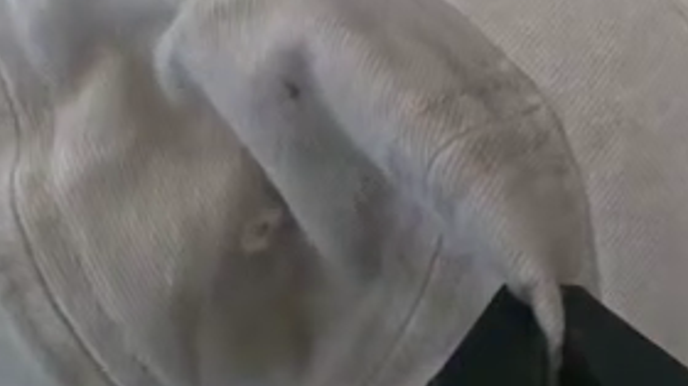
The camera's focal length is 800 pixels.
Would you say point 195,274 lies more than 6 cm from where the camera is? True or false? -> true
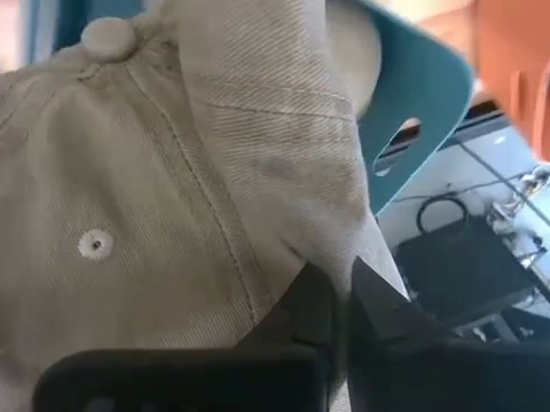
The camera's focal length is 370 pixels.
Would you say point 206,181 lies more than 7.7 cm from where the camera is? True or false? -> true
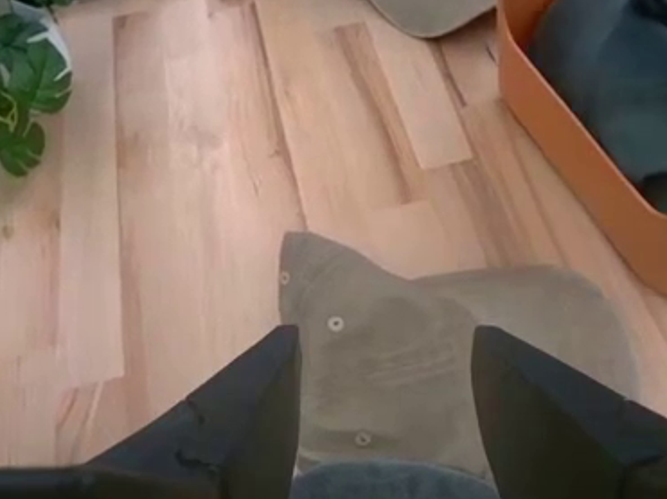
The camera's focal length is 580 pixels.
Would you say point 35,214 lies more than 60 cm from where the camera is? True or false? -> false
